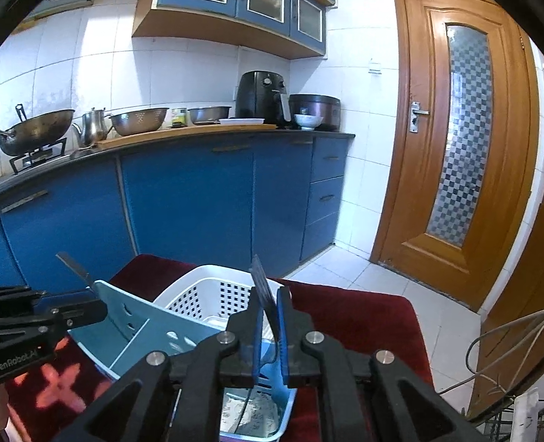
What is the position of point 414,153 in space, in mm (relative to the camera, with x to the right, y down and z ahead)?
(793, -389, 1062)

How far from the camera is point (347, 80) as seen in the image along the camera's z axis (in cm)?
119.2

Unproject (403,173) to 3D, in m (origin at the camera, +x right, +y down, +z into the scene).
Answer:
(0.754, -0.283, 1.147)

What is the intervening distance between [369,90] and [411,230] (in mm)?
882

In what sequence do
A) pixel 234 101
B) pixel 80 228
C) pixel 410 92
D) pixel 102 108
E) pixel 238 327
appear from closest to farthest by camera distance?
pixel 238 327, pixel 80 228, pixel 102 108, pixel 410 92, pixel 234 101

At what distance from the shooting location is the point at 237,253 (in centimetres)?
93.3

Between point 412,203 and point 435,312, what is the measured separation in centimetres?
65.2

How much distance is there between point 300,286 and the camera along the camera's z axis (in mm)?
389

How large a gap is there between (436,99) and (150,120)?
133.6cm

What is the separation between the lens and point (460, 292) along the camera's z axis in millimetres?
999

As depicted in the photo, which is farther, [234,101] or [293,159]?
[234,101]

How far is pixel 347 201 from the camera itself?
1477mm

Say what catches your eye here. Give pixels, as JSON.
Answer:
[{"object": "dark utensil", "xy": [263, 279]}]

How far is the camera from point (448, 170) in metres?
0.954

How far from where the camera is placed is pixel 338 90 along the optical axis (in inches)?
49.58

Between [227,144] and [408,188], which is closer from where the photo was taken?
[227,144]

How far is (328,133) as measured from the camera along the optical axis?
109.1 centimetres

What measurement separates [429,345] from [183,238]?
3.912 feet
